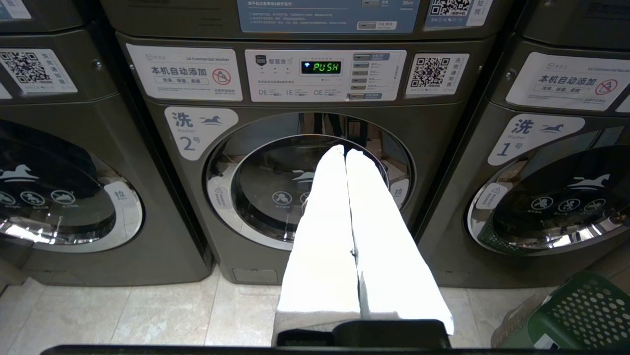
What's the depth to the spot at pixel (x=462, y=34)?
Answer:
0.55 m
I'm wondering how far the spot at pixel (x=361, y=144) is from the spot at pixel (x=462, y=34).
Answer:
0.29 m
Tell me the distance between the camera and the spot at pixel (x=63, y=35).
Answer:
0.54 m
Say whether the spot at pixel (x=361, y=144) is located less than 0.9 m from the camera that shot this.
Answer:
yes
Which is nearer in depth, the spot at pixel (x=290, y=158) or the spot at pixel (x=221, y=104)?
Answer:
the spot at pixel (x=221, y=104)
